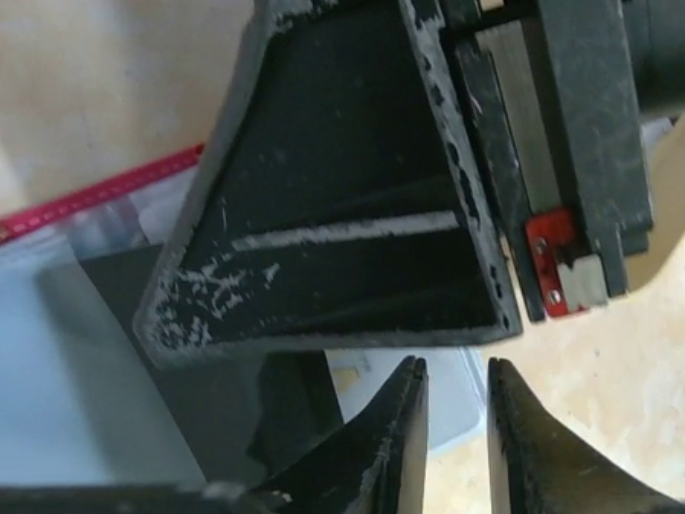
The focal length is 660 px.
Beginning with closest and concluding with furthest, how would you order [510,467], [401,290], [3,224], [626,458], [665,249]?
[510,467] → [401,290] → [3,224] → [665,249] → [626,458]

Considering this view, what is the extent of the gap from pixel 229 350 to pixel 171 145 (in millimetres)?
57

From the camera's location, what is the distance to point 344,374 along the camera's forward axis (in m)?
0.17

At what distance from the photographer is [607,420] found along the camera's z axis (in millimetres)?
254

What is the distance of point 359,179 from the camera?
0.12 metres

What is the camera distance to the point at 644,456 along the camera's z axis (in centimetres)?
26.8

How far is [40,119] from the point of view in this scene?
0.15 m

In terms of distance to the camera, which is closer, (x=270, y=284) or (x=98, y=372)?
(x=270, y=284)

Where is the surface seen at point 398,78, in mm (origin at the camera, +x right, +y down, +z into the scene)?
(9, -28, 106)

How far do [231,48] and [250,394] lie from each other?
0.09m

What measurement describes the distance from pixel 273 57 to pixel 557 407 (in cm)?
18.3

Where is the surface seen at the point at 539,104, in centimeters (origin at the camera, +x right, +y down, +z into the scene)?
(2.8, -2.2, 9.2)

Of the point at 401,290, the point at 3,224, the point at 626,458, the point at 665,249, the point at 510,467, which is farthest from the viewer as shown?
the point at 626,458

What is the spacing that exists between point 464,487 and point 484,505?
1.2 centimetres

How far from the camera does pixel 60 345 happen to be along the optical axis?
150 mm

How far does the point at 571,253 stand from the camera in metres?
0.10

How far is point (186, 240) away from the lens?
0.426 ft

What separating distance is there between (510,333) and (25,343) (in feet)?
0.33

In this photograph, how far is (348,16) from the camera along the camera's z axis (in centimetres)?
10.2

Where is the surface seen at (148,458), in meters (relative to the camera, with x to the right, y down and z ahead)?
(-0.044, 0.046, 0.158)

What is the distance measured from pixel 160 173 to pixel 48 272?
0.110ft

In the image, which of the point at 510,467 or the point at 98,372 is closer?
the point at 510,467

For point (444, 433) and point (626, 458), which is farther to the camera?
point (626, 458)
